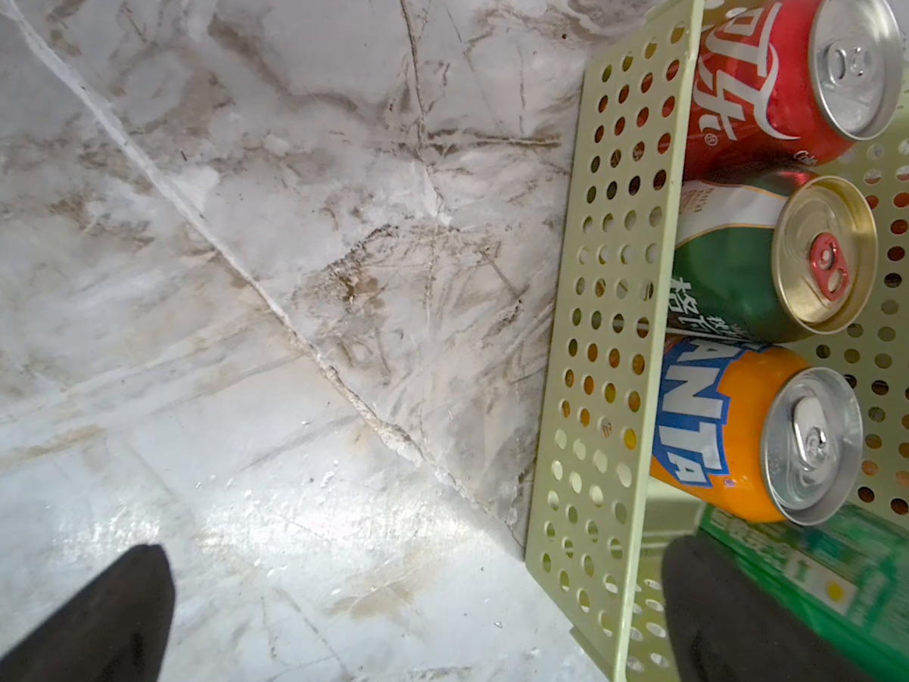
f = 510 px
Judging by the wrist camera, the tool tip reaches alignment with the red can near (799, 64) by moving up.
To bring the tool in line with the pale green basket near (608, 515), nudge it right.
To be level with the orange can near (759, 424), the gripper must still advance 7.6 centimeters.
Looking down the gripper's axis, the fingertips are behind the red can near (799, 64) by 13.2 centimeters.
To bring the tool in line with the orange can near (759, 424), nudge it right.
